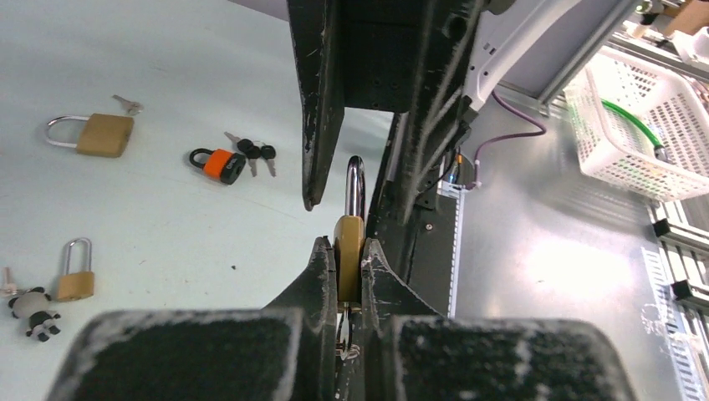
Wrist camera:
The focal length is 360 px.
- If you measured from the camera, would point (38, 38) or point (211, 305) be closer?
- point (211, 305)
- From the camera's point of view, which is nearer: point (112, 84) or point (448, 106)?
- point (448, 106)
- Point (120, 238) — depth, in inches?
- ~16.7 in
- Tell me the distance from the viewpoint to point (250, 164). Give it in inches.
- ~20.6 in
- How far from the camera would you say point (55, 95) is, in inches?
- ~20.0 in
